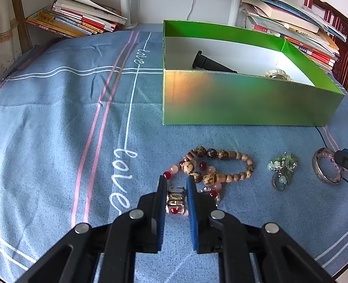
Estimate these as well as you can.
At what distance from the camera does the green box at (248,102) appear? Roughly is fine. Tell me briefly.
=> The green box at (248,102) appears at a camera distance of 0.18 meters.
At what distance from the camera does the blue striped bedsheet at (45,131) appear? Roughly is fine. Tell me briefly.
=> The blue striped bedsheet at (45,131) appears at a camera distance of 0.20 meters.
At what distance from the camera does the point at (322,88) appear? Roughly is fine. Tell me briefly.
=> The point at (322,88) appears at a camera distance of 0.16 meters.
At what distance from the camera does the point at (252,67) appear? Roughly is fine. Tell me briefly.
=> The point at (252,67) appears at a camera distance of 0.32 meters.
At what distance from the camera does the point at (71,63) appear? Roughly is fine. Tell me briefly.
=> The point at (71,63) appears at a camera distance of 0.31 meters.
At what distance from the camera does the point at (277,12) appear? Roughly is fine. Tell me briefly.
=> The point at (277,12) appears at a camera distance of 0.28 meters.
